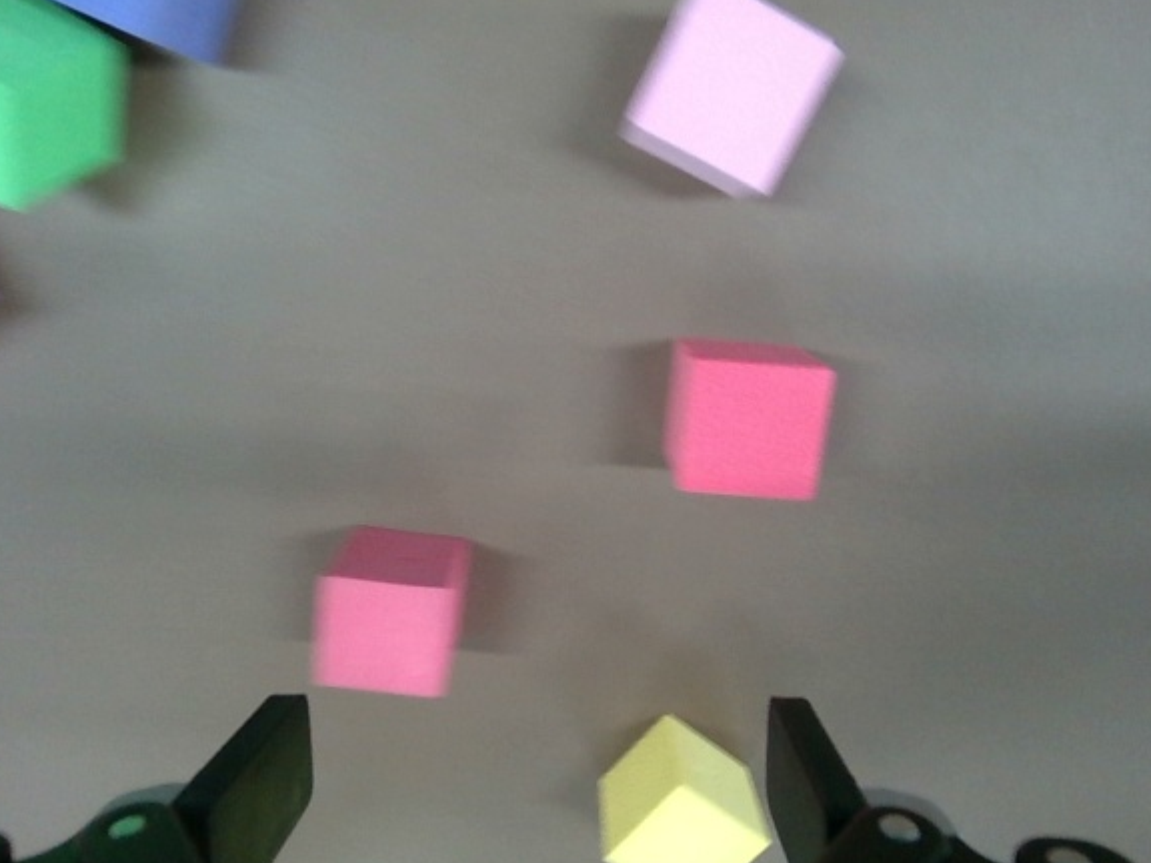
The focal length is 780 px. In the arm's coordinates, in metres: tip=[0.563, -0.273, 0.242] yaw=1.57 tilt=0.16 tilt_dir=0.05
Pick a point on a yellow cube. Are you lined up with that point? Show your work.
Yellow cube: at (685, 811)
Going straight down, the gripper lands at: (562, 450)
Offset right in the image: about 0.059 m
Offset up in the image: about -0.179 m
Image right, in the arm's axes = (cos(yaw), sin(yaw)) = (cos(1.57), sin(1.57)) = (0.001, 1.000)
Image up, in the arm's axes = (-sin(yaw), cos(yaw)) = (-1.000, 0.001)
Move = offset right * image right + offset up * image up = 0.059 * (0.001, 1.000) + (-0.179) * (-1.000, 0.001) = (0.179, 0.059) m
Target = tip + move = (0.563, -0.273) + (0.179, 0.059) = (0.742, -0.214) m
Length of the move = sqrt(0.179^2 + 0.059^2) = 0.188 m
Lined up (within 0.02 m)? 0.188 >= 0.02, so no
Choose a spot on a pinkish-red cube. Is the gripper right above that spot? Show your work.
Pinkish-red cube: at (391, 609)
Going straight down, the gripper lands at: (562, 450)
Offset right in the image: about -0.080 m
Offset up in the image: about -0.060 m
Image right, in the arm's axes = (cos(yaw), sin(yaw)) = (cos(1.57), sin(1.57)) = (0.001, 1.000)
Image up, in the arm's axes = (-sin(yaw), cos(yaw)) = (-1.000, 0.001)
Move = offset right * image right + offset up * image up = -0.080 * (0.001, 1.000) + (-0.060) * (-1.000, 0.001) = (0.060, -0.080) m
Target = tip + move = (0.563, -0.273) + (0.060, -0.080) = (0.623, -0.353) m
Length of the move = sqrt(0.060^2 + (-0.080)^2) = 0.100 m
Lined up (within 0.02 m)? 0.100 >= 0.02, so no
